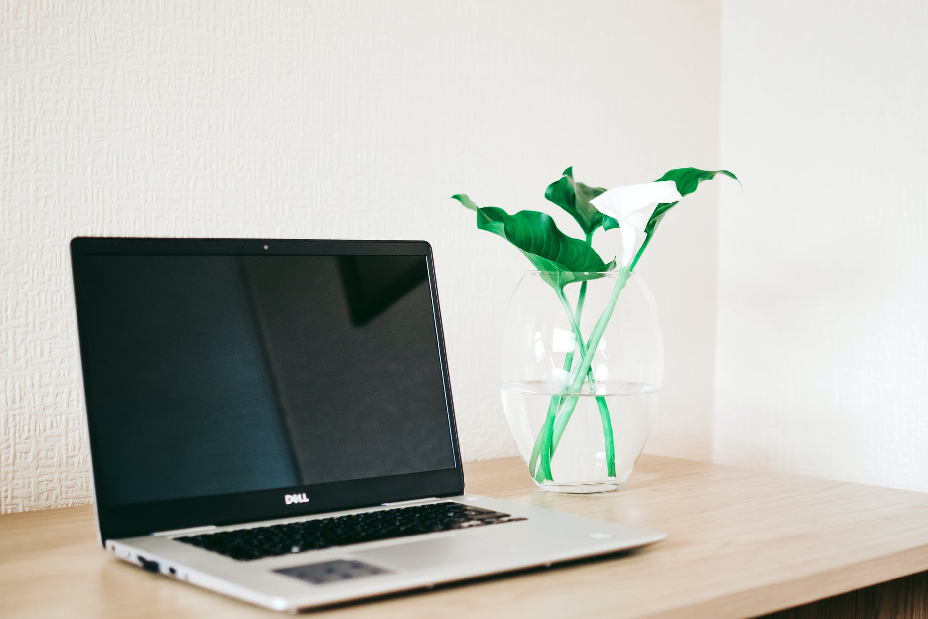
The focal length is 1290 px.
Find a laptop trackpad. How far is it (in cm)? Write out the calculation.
Location: (433, 552)
Edges: (354, 556), (513, 550)
Size in pixels = √((513 − 354)² + (556 − 550)²) = 159 px
Actual size ≈ 11.4 cm
Distance from the camera = focal length × actual size / size in pixels = 1290 × 11.4 / 159 = 92.5 cm
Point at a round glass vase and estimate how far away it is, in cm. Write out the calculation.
Location: (580, 376)
Edges: (578, 491), (584, 273)
Size in pixels = √((584 − 578)² + (491 − 273)²) = 218 px
Actual size ≈ 20.1 cm
Distance from the camera = focal length × actual size / size in pixels = 1290 × 20.1 / 218 = 118.9 cm
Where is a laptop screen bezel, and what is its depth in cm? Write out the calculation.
Location: (271, 496)
Edges: (76, 290), (460, 493)
Size in pixels = √((460 − 76)² + (493 − 290)²) = 434 px
Actual size ≈ 35.3 cm
Distance from the camera = focal length × actual size / size in pixels = 1290 × 35.3 / 434 = 104.9 cm
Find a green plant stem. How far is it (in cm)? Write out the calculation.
Location: (559, 400)
Edges: (551, 478), (590, 231)
Size in pixels = √((590 − 551)² + (478 − 231)²) = 250 px
Actual size ≈ 23.1 cm
Distance from the camera = focal length × actual size / size in pixels = 1290 × 23.1 / 250 = 119.2 cm
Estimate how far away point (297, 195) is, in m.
1.282
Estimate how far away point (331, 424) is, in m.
1.088
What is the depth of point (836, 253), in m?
1.518
